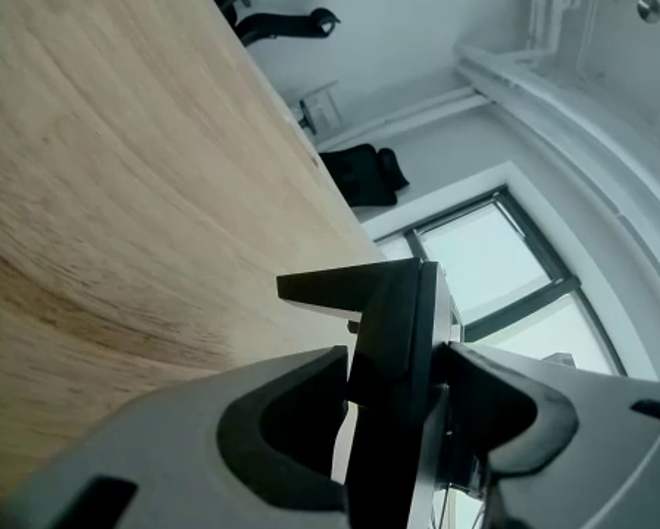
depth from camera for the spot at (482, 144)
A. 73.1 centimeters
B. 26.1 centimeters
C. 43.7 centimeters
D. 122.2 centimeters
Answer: D.
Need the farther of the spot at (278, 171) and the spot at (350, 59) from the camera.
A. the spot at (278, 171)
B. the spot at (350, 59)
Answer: B.
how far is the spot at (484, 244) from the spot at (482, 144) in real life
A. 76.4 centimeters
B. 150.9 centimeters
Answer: A.
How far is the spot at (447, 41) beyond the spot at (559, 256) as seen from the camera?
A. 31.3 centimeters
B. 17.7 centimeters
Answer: B.
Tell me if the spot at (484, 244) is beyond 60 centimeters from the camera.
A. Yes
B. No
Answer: A.
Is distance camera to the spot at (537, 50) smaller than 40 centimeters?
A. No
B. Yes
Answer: A.
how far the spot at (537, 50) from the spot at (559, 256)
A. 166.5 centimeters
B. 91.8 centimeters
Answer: A.
